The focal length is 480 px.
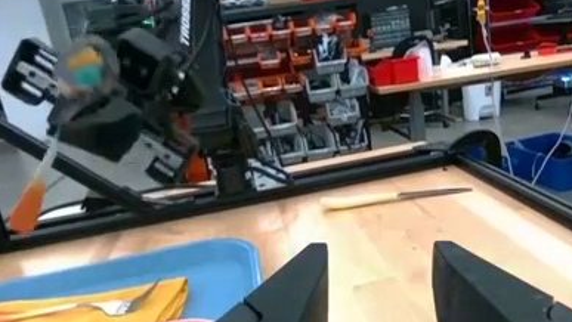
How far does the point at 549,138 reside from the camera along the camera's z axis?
2.83 meters

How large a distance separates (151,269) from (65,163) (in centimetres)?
24.3

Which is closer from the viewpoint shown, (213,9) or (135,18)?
(135,18)

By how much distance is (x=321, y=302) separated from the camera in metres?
0.09

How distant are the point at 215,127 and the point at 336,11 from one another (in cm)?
167.4

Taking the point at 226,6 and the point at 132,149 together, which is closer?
the point at 132,149

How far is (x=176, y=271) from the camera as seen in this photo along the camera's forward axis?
1.851 feet

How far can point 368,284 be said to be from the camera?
458mm

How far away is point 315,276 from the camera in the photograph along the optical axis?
84 mm

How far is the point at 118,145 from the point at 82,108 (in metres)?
0.05

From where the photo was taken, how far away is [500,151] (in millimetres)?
782

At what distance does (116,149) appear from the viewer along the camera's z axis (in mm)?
452

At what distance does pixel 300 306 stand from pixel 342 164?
0.76 meters

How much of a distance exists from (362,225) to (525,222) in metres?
0.19

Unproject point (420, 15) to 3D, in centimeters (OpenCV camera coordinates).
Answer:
(129.9, -139.8, 453.9)

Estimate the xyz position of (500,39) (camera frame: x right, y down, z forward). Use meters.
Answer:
(1.964, -1.118, 4.241)

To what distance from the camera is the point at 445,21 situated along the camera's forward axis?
4465 mm

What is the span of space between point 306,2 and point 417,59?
0.61 m

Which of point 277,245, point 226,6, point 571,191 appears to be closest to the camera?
point 277,245

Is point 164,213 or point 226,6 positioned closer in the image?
point 164,213

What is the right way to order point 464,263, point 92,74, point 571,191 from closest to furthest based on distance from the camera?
point 464,263 < point 92,74 < point 571,191

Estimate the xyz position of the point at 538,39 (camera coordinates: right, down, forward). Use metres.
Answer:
(2.245, -1.085, 4.075)

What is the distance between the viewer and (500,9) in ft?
14.08
